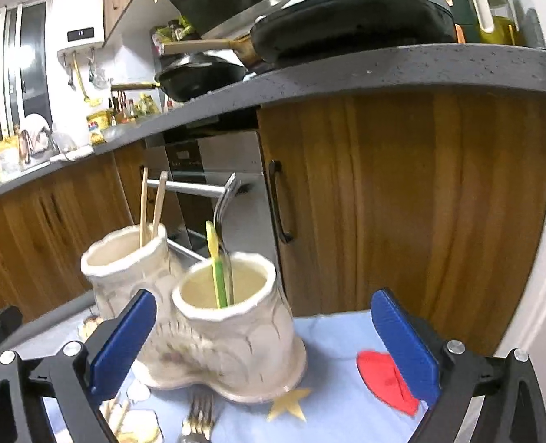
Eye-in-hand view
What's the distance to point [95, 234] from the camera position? 1153mm.
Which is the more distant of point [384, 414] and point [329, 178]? Point [329, 178].
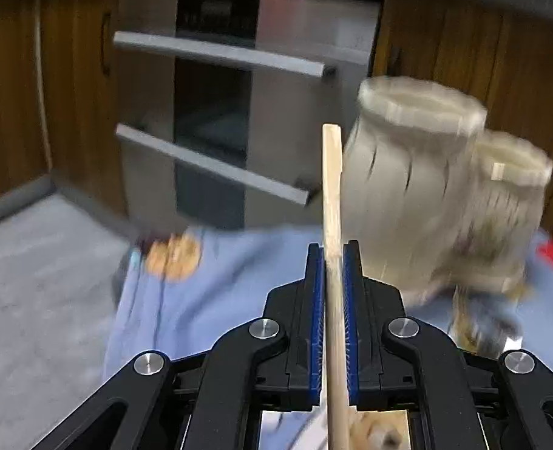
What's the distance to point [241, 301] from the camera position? 269mm.
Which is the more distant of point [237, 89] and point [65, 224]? Point [65, 224].
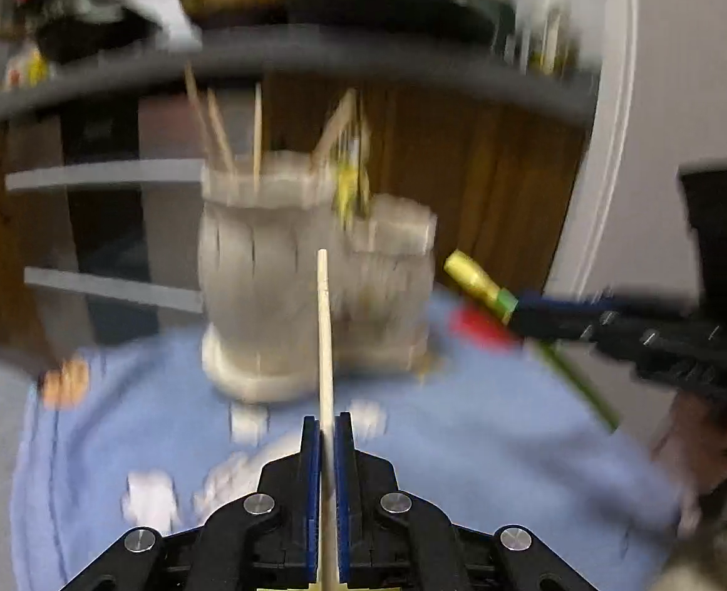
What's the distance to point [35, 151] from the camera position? 507mm.
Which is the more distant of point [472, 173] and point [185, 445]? Point [472, 173].
